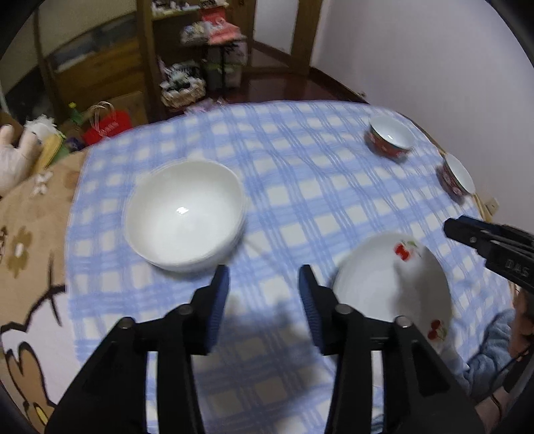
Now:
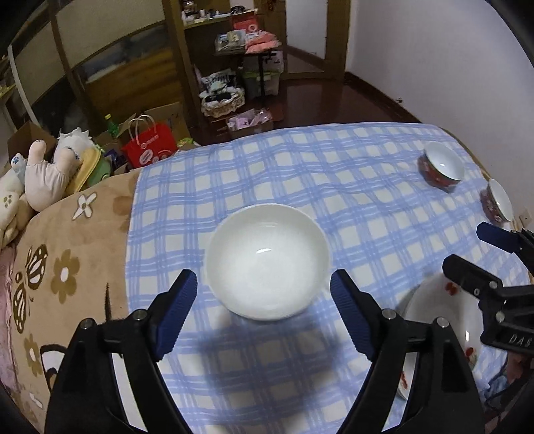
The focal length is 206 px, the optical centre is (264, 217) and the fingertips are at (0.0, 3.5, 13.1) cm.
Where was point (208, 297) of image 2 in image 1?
[131, 254]
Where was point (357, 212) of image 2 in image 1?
[288, 174]
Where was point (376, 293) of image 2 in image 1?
[310, 254]
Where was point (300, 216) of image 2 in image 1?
[221, 169]
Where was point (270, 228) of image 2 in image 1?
[193, 185]
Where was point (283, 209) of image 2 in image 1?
[205, 164]
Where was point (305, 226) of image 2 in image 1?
[225, 179]
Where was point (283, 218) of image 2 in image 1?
[206, 173]
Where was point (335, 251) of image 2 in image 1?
[261, 209]
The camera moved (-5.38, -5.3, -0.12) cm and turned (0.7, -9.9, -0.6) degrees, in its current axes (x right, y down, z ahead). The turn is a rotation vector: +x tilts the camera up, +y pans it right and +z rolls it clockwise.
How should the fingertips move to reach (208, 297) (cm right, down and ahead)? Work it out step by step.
Match in image 1: (131, 254)
Lens distortion: noticeable, but triangulation still works here
With the camera's turn undone = (131, 254) rotated by (-0.7, 9.9, 0.6) degrees = (176, 252)
Parallax in y = 252 - 297 = -45 px
Pixels from centre = 252 - 217 = 35 px
Depth = (focal length * move down - pixels from centre * move ahead) / parallax = (206 * (-5.3) - 35 * (-0.12)) / (-45) = (-1091.8 - (-4.2)) / (-45) = -1087.6 / (-45) = 24.2 cm
Right of the camera ~ -7.2 cm
Down from the camera ~ 10.2 cm
Offset = (right, down, depth) - fingertips = (-7.2, 10.2, 24.2) - (0.0, 3.5, 13.1) = (-7.2, 6.7, 11.1) cm
Is that point where the fingertips would close? no
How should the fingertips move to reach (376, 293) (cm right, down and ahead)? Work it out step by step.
Match in image 1: (310, 254)
Lens distortion: too large to triangulate
Estimated depth ~ 22.9 cm
Right of the camera ~ 14.8 cm
Down from the camera ~ 10.1 cm
Offset = (right, down, depth) - fingertips = (14.8, 10.1, 22.9) - (0.0, 3.5, 13.1) = (14.8, 6.6, 9.8) cm
Is that point where the fingertips would close? no
